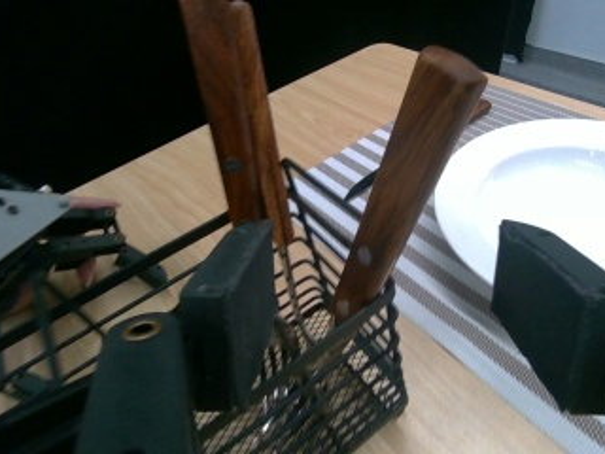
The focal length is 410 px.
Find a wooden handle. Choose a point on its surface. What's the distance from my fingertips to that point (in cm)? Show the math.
Where the fingertips would meet: at (381, 250), depth ≈ 11.2 cm
Wooden handle: at (218, 19), depth ≈ 14.0 cm
Ahead = object depth - fingertip depth = 14.0 - 11.2 = 2.8 cm
Right of the fingertips ≈ -5.4 cm
Down from the fingertips ≈ -7.7 cm
Distance = √(ahead² + right² + down²) = √(2.8² + (-5.4)² + (-7.7)²) = 9.8 cm
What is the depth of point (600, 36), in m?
1.53
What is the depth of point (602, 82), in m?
1.59
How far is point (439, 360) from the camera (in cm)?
25.0
